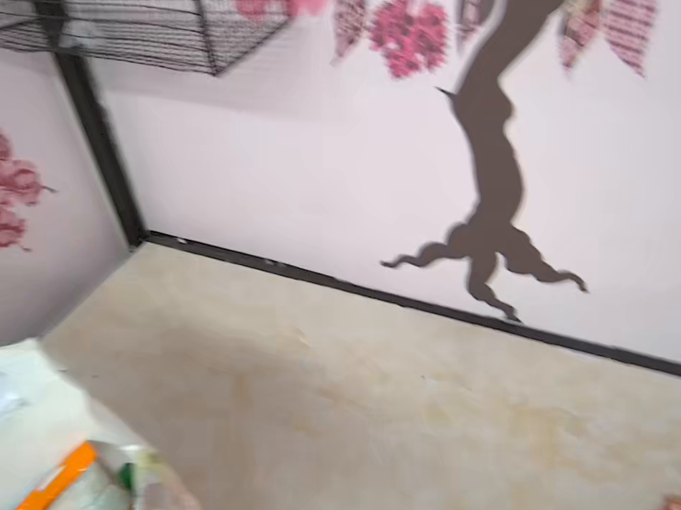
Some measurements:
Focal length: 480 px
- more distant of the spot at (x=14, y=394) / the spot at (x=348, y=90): The spot at (x=348, y=90)
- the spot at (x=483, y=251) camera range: 0.63 metres
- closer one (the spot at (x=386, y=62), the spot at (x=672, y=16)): The spot at (x=672, y=16)
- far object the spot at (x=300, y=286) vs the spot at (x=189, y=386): The spot at (x=300, y=286)
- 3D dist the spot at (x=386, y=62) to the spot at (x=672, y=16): 0.25 metres
